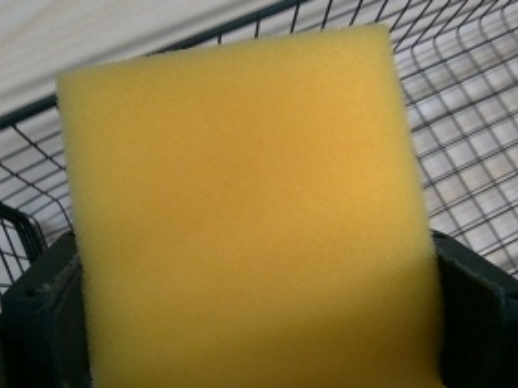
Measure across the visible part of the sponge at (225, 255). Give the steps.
Actual span ≈ 6.8 cm
Edges: (85, 273), (426, 230)
Span in the image = √((426 - 85)² + (273 - 230)²) = 344 px
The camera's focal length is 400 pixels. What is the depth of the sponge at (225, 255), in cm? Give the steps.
Depth = focal length × actual span / span in the image = 400 × 6.8 / 344 = 7.9 cm
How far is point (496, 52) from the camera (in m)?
0.195
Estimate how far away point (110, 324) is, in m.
0.076
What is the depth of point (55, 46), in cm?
19.3
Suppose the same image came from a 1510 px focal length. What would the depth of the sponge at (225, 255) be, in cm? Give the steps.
Depth = focal length × actual span / span in the image = 1510 × 6.8 / 344 = 29.8 cm
